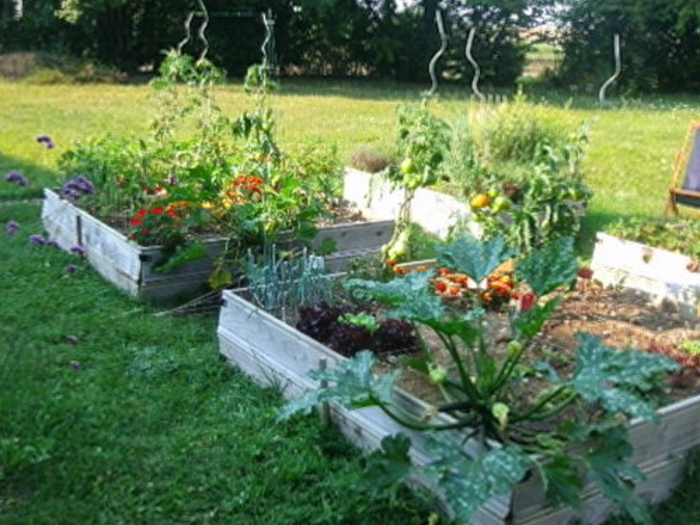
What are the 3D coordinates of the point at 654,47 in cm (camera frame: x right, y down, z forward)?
(700, -497, 1969)

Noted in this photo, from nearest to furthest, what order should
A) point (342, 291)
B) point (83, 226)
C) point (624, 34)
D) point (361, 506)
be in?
point (361, 506) → point (342, 291) → point (83, 226) → point (624, 34)

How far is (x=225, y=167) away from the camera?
16.8 feet

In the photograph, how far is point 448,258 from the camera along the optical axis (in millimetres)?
2855

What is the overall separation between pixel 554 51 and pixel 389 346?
699 inches

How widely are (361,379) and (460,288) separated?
1577 mm

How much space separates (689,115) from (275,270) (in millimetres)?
11902

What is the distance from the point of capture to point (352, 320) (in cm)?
319

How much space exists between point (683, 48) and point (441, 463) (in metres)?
19.7

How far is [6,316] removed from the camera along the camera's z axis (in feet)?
13.3

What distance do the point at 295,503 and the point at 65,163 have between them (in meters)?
3.66

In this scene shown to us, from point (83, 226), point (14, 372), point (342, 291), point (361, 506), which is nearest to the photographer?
point (361, 506)

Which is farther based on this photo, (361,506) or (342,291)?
(342,291)

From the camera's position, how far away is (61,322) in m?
4.06

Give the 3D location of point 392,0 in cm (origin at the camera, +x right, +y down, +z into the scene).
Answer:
(98, -620, 1974)

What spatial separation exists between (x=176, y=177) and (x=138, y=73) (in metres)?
14.1

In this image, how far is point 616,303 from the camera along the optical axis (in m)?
4.24

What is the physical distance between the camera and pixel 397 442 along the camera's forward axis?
8.23 ft

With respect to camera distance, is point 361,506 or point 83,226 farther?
point 83,226

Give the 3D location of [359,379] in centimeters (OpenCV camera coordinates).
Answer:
(3, 36, 256)

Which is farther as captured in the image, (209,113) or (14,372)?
(209,113)

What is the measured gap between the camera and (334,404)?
10.2ft

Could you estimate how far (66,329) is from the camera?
3978 millimetres
